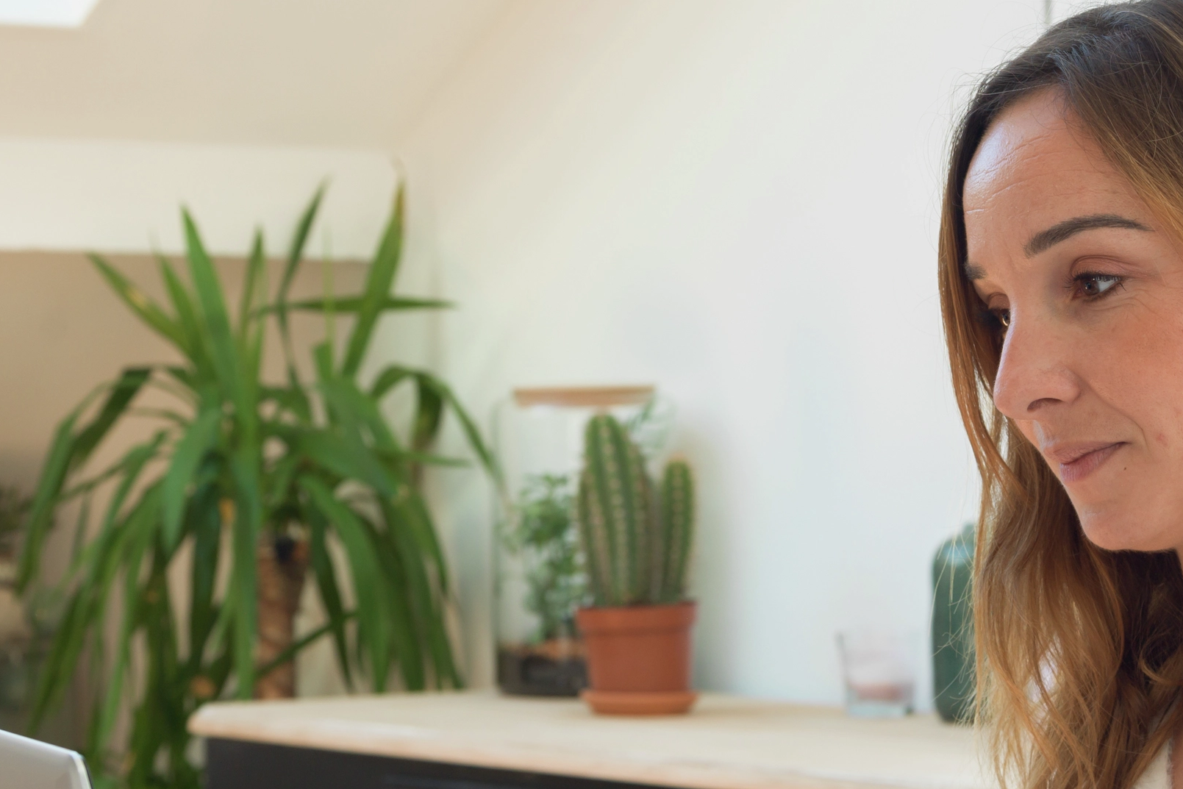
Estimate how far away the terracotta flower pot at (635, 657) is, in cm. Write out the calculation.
Edges: (576, 620), (693, 620)
True span ≈ 13.7 cm
Span in pixels = 693 - 576 = 117 px
Focal length ≈ 2620 px
Depth = focal length × true span / span in pixels = 2620 × 13.7 / 117 = 306.8 cm
